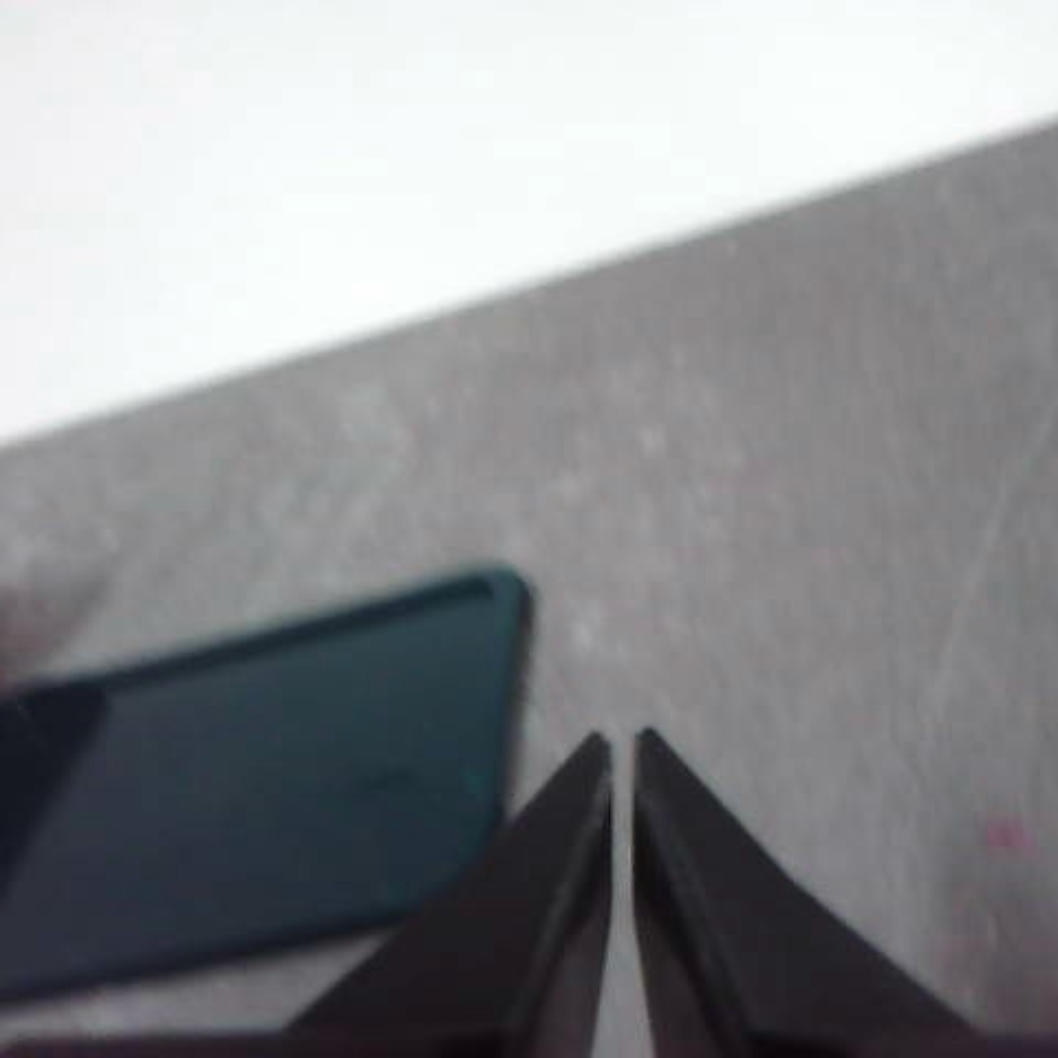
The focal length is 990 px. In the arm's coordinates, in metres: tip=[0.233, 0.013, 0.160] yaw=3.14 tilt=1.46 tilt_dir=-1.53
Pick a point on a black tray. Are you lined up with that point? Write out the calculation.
Black tray: pixel (223, 794)
Going straight down, the gripper lands: below the image
Gap right in the image ≈ -0.190 m
Gap up in the image ≈ 0.174 m
Image right, in the arm's axes = (cos(yaw), sin(yaw)) = (cos(3.14), sin(3.14)) = (-1.000, 0.002)
Image up, in the arm's axes = (-sin(yaw), cos(yaw)) = (-0.002, -1.000)
Move = gap right · image right + gap up · image up = -0.190 · (-1.000, 0.002) + 0.174 · (-0.002, -1.000) = (0.190, -0.174) m
Goal = tip + move = (0.233, 0.013) + (0.190, -0.174) = (0.423, -0.161) m
Length of the move = √(0.190² + (-0.174)²) = 0.258 m
Lined up (within 0.02 m)? 0.258 ≥ 0.02, so no
